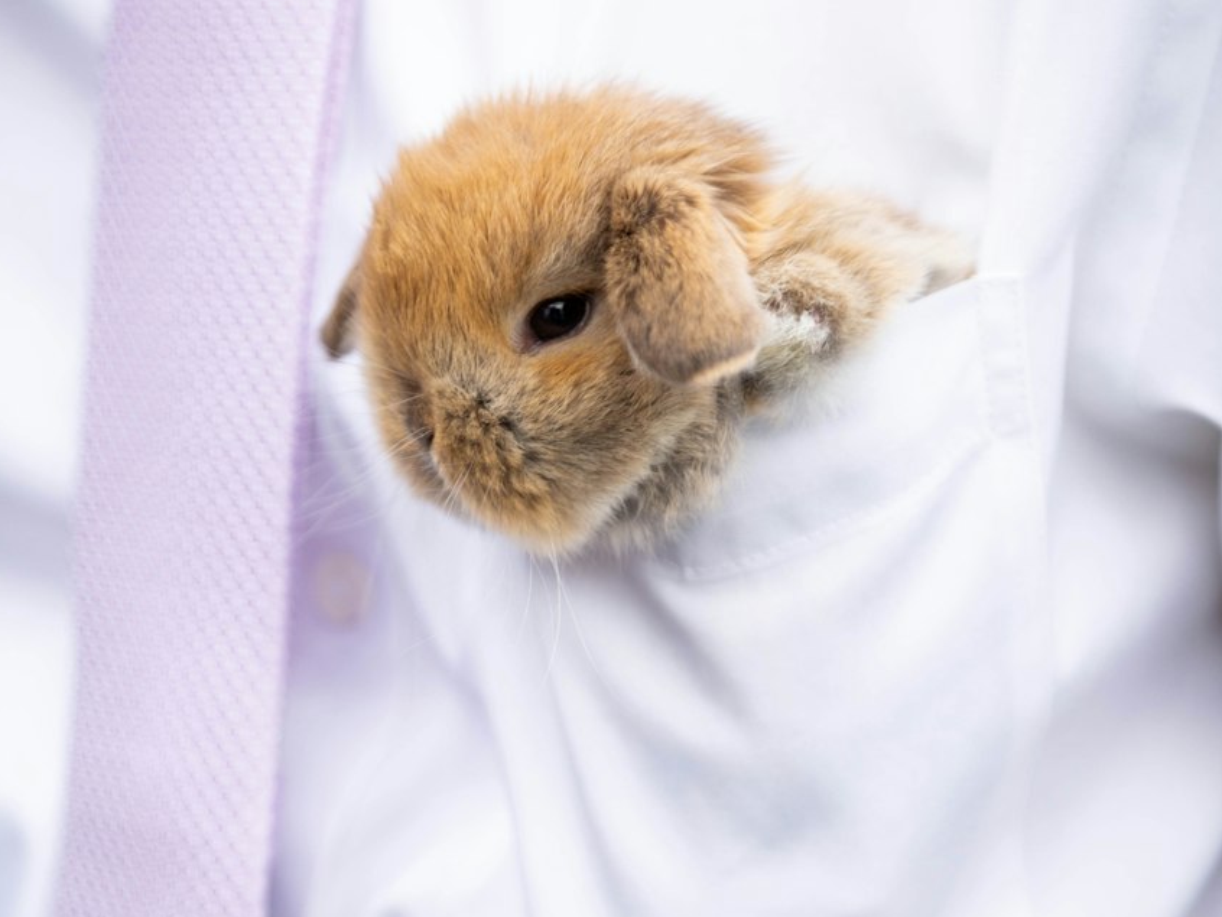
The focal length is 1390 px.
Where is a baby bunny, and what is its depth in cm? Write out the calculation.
Pixel: (603, 308)
Endpoints: (335, 355), (954, 238)
Span in the image = √((954 - 335)² + (355 - 238)²) = 630 px
Actual span ≈ 8.4 cm
Distance from the camera = focal length · actual span / span in the image = 1390 · 8.4 / 630 = 18.5 cm
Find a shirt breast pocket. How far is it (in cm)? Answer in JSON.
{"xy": [787, 750], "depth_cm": 19.7}
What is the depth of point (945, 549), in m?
0.193
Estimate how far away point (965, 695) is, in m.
0.194
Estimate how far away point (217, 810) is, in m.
0.210
